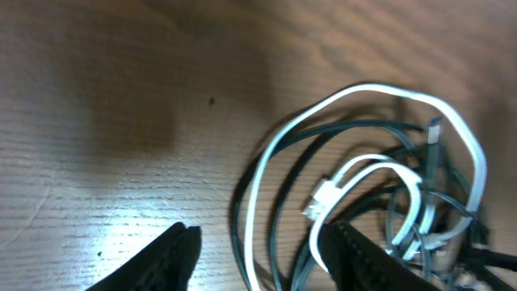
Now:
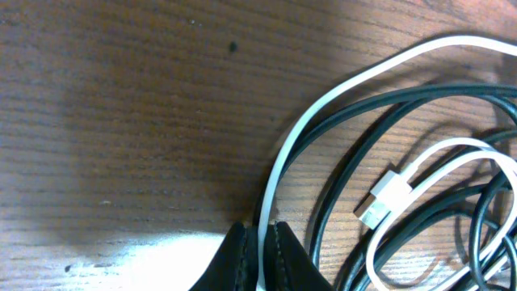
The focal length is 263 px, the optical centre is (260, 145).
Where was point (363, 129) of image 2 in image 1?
[302, 150]
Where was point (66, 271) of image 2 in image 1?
[98, 258]
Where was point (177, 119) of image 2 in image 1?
[177, 149]
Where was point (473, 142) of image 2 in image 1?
[380, 157]
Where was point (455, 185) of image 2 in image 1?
[373, 188]
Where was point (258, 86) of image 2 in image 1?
[230, 125]
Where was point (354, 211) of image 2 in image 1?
[299, 208]
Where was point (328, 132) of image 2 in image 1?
[278, 154]
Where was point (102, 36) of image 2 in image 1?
[131, 99]
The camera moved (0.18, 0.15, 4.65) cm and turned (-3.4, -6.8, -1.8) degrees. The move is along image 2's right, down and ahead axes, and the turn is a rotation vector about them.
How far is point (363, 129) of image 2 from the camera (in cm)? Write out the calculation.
Same point in image 1: (302, 150)
Lens distortion: small
With the camera's turn undone = (302, 150) rotated by (3.4, 6.8, 1.8) degrees = (335, 136)
Shift in x = 335 - 363 = -28 px
Pixels from centre = 335 - 260 = 75 px
Depth = (focal length * move right - pixels from centre * move ahead) / shift = (263 * 0.18 - 75 * 4.65) / (-28) = (47.34 - 348.75) / (-28) = -301.41 / (-28) = 10.8 cm
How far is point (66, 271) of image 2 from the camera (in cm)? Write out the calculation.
Same point in image 1: (98, 258)
Lens distortion: small
With the camera's turn undone = (98, 258) rotated by (3.4, 6.8, 1.8) degrees = (138, 229)
Shift in x = 138 - 66 = 72 px
Pixels from centre = 138 - 260 = -122 px
Depth = (focal length * move right - pixels from centre * move ahead) / shift = (263 * 0.18 - (-122) * 4.65) / 72 = (47.34 - (-567.3)) / 72 = 614.64 / 72 = 8.5 cm
